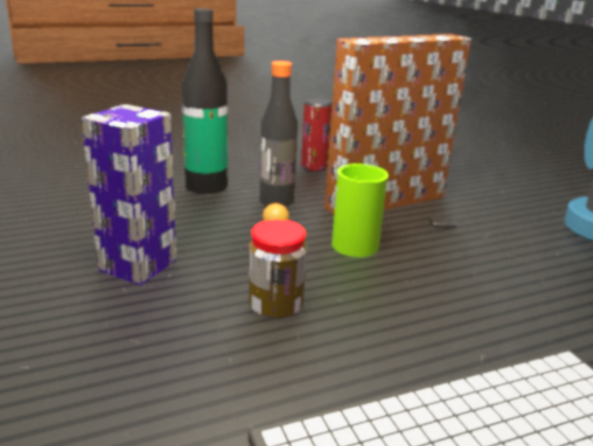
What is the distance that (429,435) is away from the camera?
489 mm

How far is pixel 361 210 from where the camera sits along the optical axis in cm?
76.2

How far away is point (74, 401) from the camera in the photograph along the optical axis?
1.712 ft

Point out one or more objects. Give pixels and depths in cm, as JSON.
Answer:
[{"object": "jar", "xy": [276, 268], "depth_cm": 61.8}, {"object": "bottle", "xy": [205, 112], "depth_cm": 90.0}, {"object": "can", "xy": [316, 134], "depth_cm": 104.9}, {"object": "mug", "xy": [358, 210], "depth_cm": 76.3}]

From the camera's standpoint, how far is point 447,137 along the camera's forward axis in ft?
3.100

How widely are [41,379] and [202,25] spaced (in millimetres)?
570

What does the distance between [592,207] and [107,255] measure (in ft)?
2.381

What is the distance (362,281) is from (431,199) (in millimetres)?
313

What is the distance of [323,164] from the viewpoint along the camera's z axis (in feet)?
3.549

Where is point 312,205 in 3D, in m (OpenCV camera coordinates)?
(0.026, -0.030, 0.943)

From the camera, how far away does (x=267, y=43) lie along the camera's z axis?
8.365 feet

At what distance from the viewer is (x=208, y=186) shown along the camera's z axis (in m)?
0.959

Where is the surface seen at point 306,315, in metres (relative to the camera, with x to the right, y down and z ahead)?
(0.012, 0.108, 0.663)

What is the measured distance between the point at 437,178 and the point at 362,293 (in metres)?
0.350

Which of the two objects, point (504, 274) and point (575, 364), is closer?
point (575, 364)

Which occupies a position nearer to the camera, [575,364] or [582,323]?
[575,364]

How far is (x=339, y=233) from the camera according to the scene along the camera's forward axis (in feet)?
2.600
